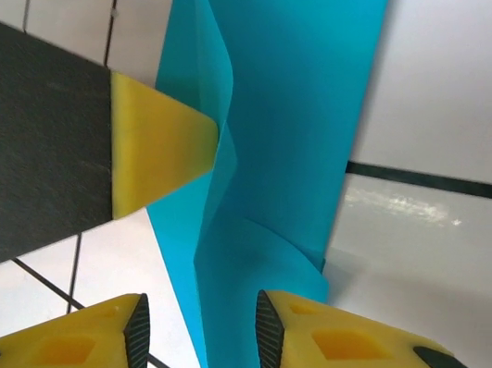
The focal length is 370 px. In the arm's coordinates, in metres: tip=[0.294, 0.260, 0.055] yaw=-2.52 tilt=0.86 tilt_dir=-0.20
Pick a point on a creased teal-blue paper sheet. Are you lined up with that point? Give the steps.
Creased teal-blue paper sheet: pixel (271, 42)
Going straight down, the gripper lands at: (281, 286)
Error right in the picture ≈ 0.002 m
Error up in the picture ≈ 0.087 m
Picture right, in the arm's axes = (cos(yaw), sin(yaw)) = (cos(-2.52), sin(-2.52)) = (-0.813, -0.582)
Picture up, in the arm's axes = (-sin(yaw), cos(yaw)) = (0.582, -0.813)
Move = error right × picture right + error up × picture up = 0.002 × (-0.813, -0.582) + 0.087 × (0.582, -0.813) = (0.049, -0.072) m
New position = tip + move = (0.294, 0.260) + (0.049, -0.072) = (0.343, 0.188) m
Distance to move = √(0.049² + (-0.072)²) = 0.087 m
Lined up (within 0.02 m)? 0.087 ≥ 0.02, so no
